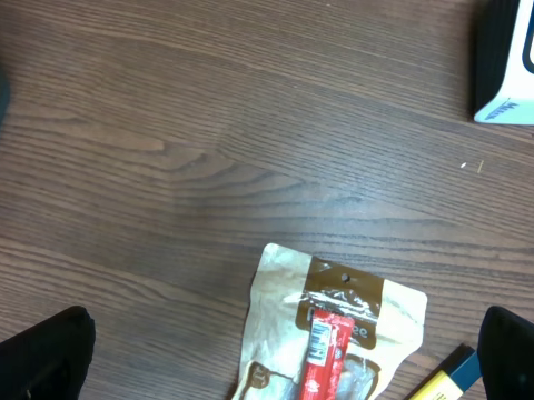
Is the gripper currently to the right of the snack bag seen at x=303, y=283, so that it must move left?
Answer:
no
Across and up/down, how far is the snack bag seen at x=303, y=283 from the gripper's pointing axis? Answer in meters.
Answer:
0.019 meters right, 0.133 meters down
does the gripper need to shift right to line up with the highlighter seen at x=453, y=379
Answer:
yes
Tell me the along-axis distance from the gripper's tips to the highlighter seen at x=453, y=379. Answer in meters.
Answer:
0.142 meters
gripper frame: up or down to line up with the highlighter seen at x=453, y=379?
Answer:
down
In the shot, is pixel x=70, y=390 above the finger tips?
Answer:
no
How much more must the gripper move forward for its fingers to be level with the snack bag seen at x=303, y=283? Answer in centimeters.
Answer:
18.3 centimeters
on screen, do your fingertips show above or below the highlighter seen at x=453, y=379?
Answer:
above
